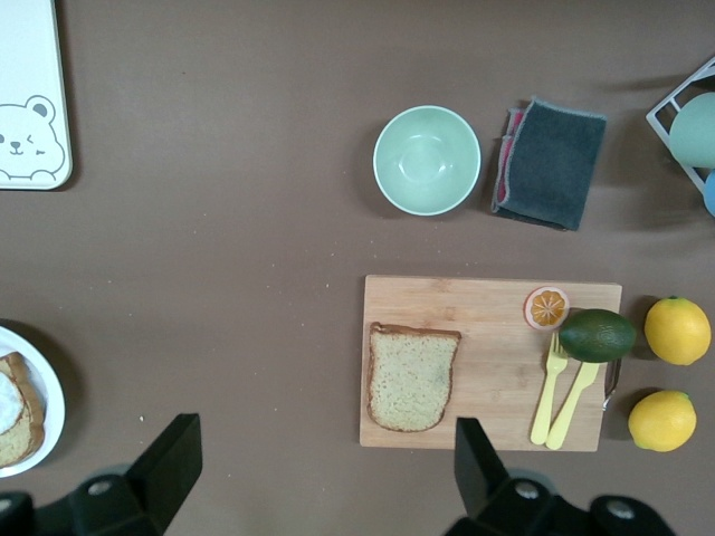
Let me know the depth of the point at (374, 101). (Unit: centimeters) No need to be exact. 52 cm
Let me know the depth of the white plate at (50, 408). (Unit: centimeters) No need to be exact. 57 cm
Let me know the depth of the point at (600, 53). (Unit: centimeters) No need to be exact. 51 cm
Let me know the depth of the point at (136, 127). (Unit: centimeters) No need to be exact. 53 cm
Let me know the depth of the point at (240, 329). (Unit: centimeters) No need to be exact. 57 cm
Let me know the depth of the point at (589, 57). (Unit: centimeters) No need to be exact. 51 cm
